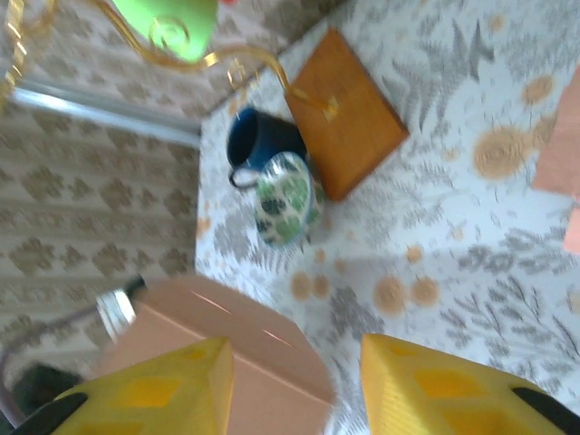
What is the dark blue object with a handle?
A mug
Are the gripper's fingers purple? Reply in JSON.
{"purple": false, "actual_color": "yellow"}
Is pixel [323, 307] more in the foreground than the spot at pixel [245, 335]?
no
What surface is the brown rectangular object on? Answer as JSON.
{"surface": "a white tablecloth with a plant and flower print"}
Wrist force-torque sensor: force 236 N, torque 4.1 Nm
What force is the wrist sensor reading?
The wrist sensor reads a force of 236 N.
